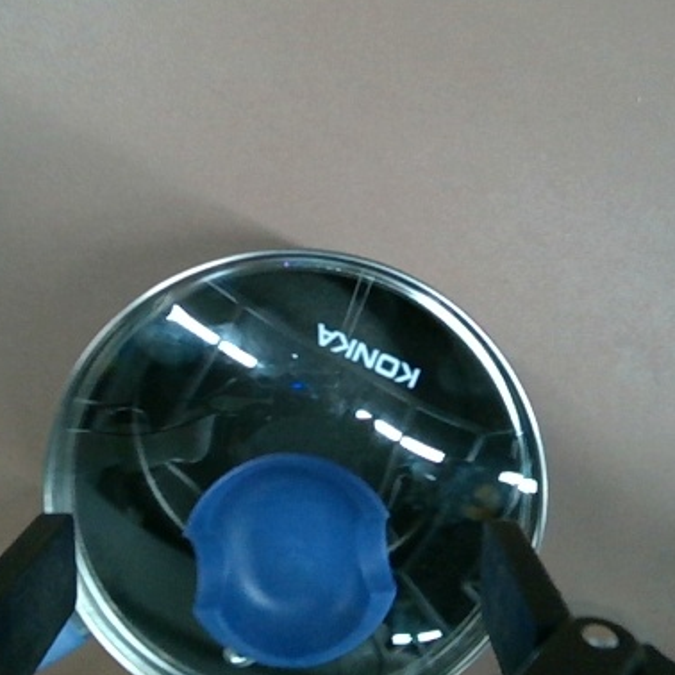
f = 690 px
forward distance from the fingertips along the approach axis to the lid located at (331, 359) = 3.1 inches.
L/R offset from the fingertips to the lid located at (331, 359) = 0.5 inches right.
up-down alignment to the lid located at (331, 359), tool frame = 1.3 inches up.
